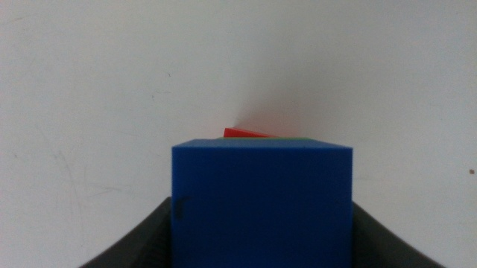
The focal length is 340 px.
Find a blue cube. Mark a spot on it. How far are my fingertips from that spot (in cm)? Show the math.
Where the fingertips would meet: at (254, 226), depth ≈ 11.9 cm
Blue cube: at (262, 204), depth ≈ 9.9 cm
Forward = object depth - fingertip depth = 9.9 - 11.9 = -2.0 cm
Right of the fingertips ≈ 0.1 cm
Down from the fingertips ≈ -1.2 cm
Total distance = sqrt(forward^2 + right^2 + down^2) = sqrt((-2.0)^2 + 0.1^2 + (-1.2)^2) = 2.3 cm
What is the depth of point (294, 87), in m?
0.241
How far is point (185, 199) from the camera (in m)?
0.098
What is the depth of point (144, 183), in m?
0.243
